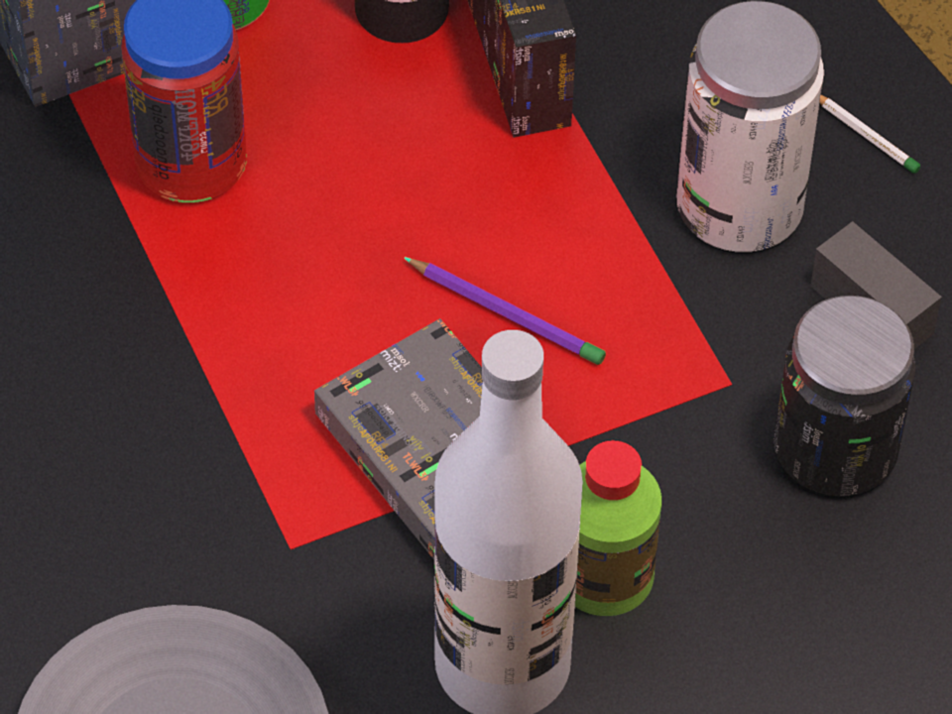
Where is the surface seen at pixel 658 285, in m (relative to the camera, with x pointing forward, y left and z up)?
(2.080, -0.110, 0.043)

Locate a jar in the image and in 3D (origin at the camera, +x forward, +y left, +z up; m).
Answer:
[845, 396], at (1.911, -0.204, -0.022)

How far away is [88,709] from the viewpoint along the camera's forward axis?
1906mm

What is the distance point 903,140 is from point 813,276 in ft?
0.426

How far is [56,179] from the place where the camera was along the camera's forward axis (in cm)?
212.1

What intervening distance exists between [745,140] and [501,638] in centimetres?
34.9

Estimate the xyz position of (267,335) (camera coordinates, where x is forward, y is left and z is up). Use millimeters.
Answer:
(2056, 124, 13)

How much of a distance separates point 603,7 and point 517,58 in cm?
14.5

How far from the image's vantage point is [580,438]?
2.017 metres

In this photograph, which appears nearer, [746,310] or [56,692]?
[56,692]

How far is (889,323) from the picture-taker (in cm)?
193.3

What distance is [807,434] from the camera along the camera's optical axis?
1.952 m

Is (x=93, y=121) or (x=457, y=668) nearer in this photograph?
(x=457, y=668)

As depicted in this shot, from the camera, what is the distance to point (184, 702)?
1.912 meters

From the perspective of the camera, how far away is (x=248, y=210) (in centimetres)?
210.8

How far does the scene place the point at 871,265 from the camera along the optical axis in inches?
80.46

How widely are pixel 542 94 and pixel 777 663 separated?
0.398 m
